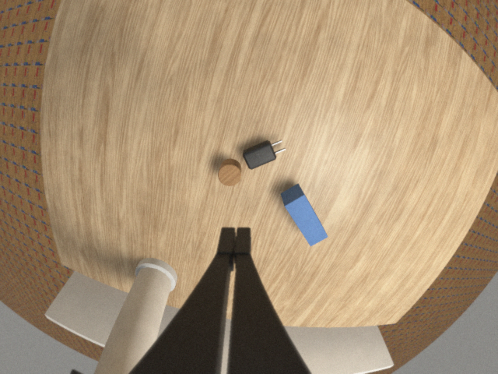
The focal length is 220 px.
**The point at <255, 84>: lateral and vertical shift needed to align the TCP? In cm, please. A rough figure will do.**
1 right / 9 up

**Please estimate how far the cylinder located at <229, 172> lies ahead of the gripper tips along its pointing axis. In cm, please. A rough figure will do. Leave out the unit.**
18

**What's the approach distance from the fingertips to the charger located at <261, 154>? In cm, please. A rough figure will do. Leave out the unit.**
19

**How far sideways must you move the gripper to be aligned with the cylinder located at <229, 172>? In cm, please. A rough figure will do.**
2 left

**What's the sideways correction so the jaws line up with the block located at <303, 214>? In cm, please. A rough figure will do.**
8 right

**In the left-right direction, how far is the charger located at <261, 154> from the fingers? In cm, please. A rough figure will do.**
2 right

